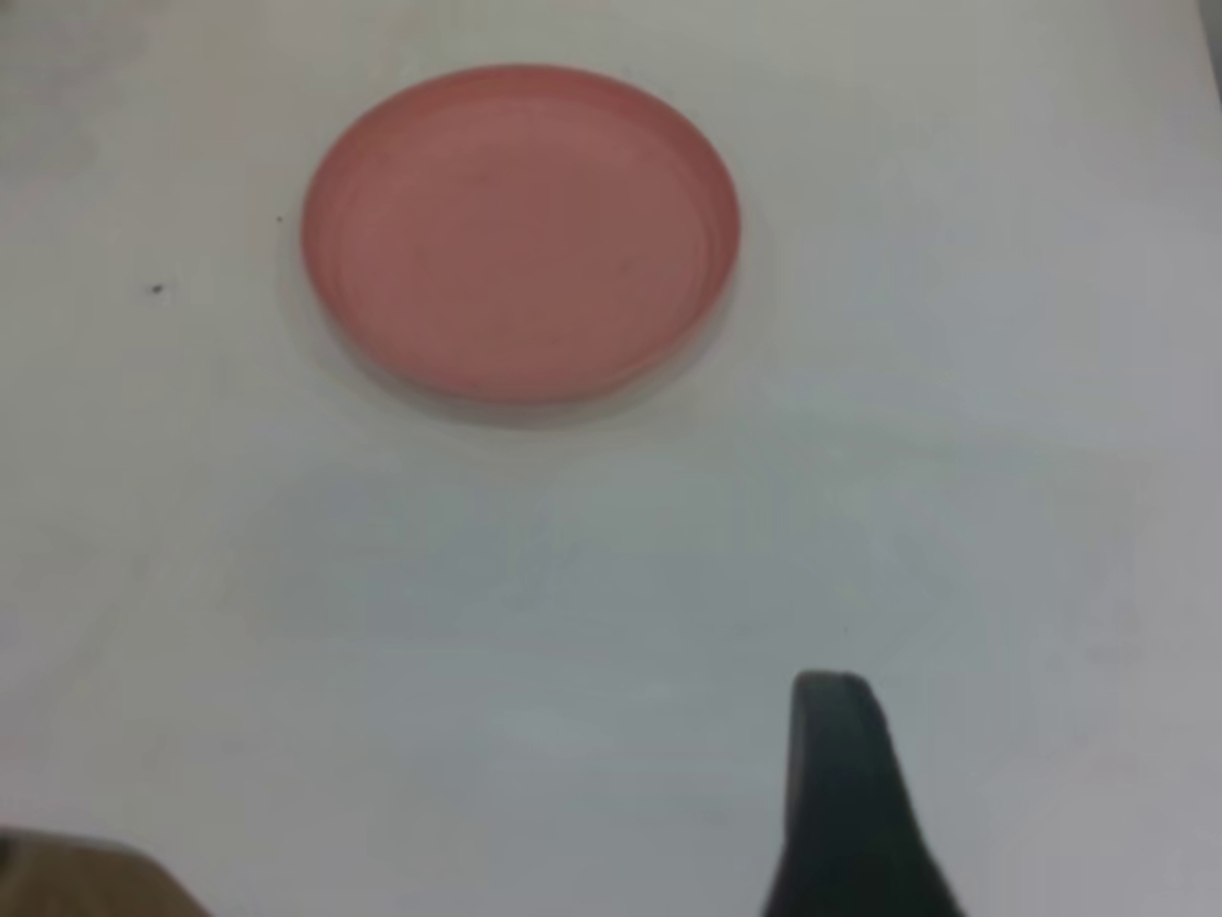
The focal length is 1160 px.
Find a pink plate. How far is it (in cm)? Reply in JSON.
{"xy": [520, 230], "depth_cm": 56.2}
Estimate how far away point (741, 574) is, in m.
0.48
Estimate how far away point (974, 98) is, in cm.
63.3
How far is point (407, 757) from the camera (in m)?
0.43
